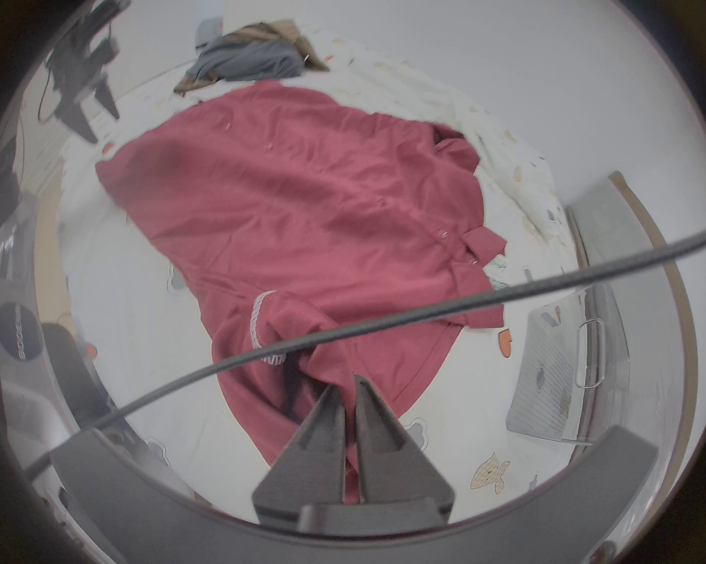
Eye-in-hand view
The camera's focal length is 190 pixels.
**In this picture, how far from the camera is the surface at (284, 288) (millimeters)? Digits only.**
169

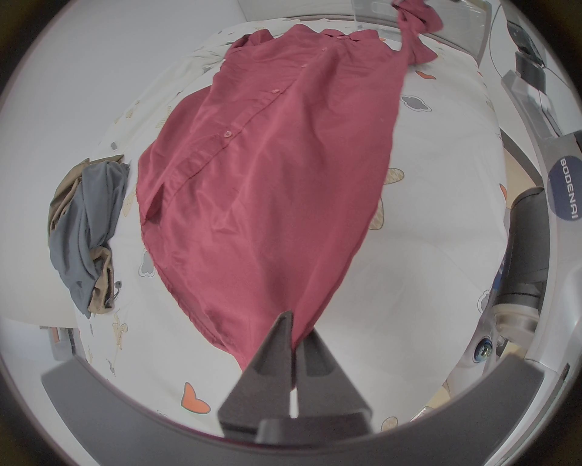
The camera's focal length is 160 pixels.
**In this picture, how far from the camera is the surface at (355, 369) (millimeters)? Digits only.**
94

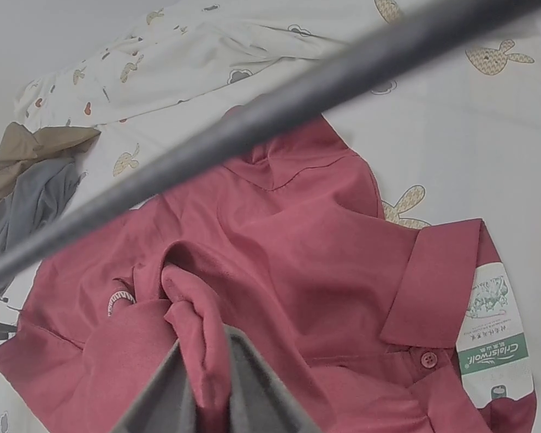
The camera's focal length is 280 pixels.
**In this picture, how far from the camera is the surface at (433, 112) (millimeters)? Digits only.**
286

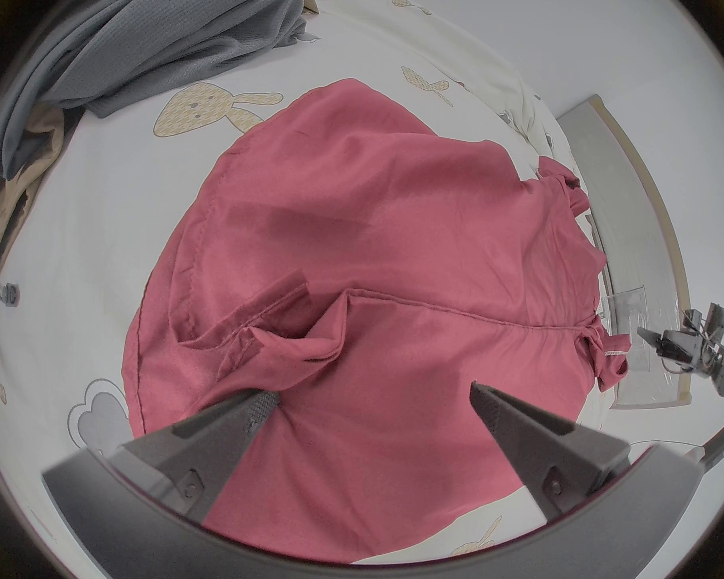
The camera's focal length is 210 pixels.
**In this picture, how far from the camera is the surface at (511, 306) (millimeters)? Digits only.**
126

